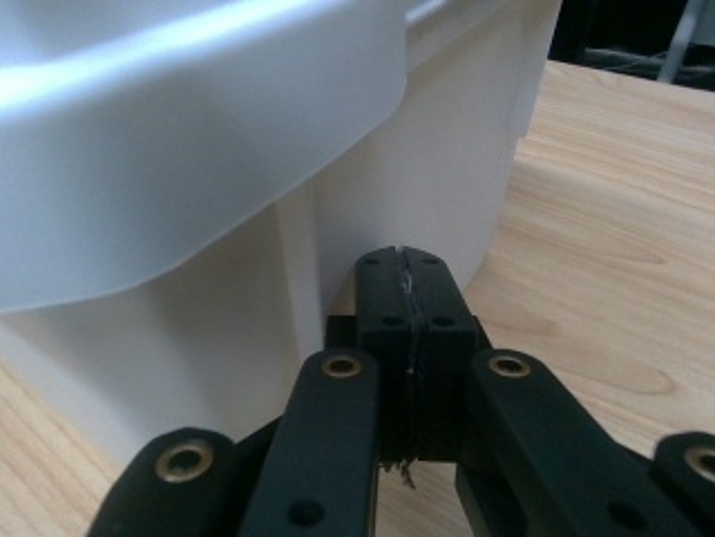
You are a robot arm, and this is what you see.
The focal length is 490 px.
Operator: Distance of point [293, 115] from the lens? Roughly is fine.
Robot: 6cm
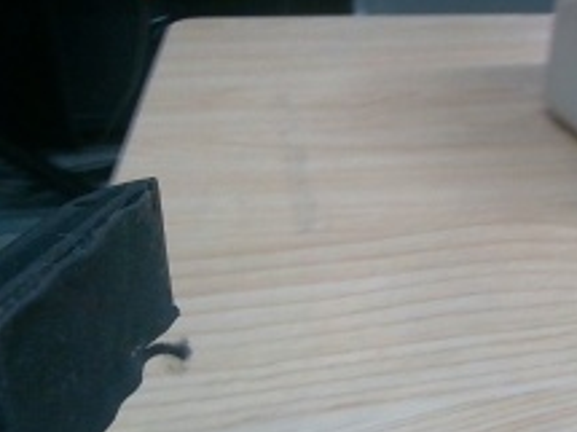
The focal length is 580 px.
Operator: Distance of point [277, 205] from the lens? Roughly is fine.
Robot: 25cm
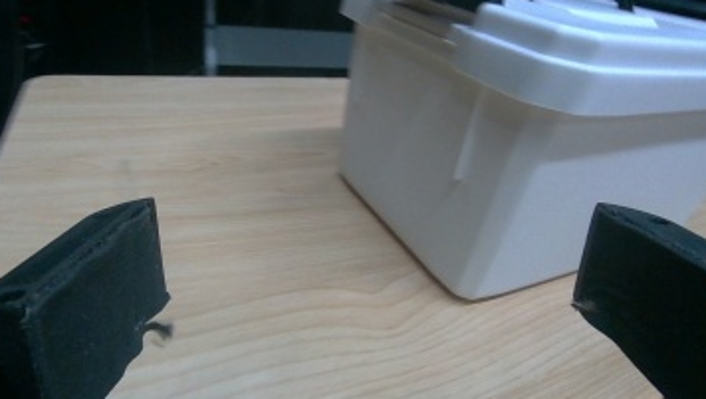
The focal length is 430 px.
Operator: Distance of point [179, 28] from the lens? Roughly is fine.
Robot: 153cm
